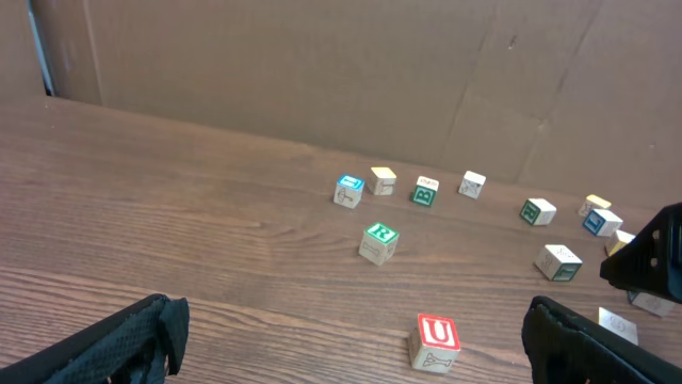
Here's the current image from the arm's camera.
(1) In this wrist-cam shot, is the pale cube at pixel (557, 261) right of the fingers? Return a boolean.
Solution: True
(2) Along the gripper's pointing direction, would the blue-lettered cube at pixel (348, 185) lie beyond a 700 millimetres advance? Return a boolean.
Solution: False
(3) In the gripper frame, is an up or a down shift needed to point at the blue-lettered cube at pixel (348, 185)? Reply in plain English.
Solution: For pointing at the blue-lettered cube at pixel (348, 185), the required vertical shift in the end effector's frame is down.
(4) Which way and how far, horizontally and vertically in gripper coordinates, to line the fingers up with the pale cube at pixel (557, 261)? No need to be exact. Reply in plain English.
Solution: The sideways and vertical offset from the gripper's axis to the pale cube at pixel (557, 261) is 246 millimetres right and 170 millimetres down.
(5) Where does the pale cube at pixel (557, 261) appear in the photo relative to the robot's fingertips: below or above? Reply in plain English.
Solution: The pale cube at pixel (557, 261) appears above the robot's fingertips in the photo.
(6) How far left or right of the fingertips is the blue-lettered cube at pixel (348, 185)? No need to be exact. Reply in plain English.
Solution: Centering the tool tip on the blue-lettered cube at pixel (348, 185) calls for a sideways translation of 9 millimetres right.
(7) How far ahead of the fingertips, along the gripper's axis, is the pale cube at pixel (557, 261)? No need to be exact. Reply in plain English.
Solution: The approach depth from the fingertips to the pale cube at pixel (557, 261) is about 247 millimetres.
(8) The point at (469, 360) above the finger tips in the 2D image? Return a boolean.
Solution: False.
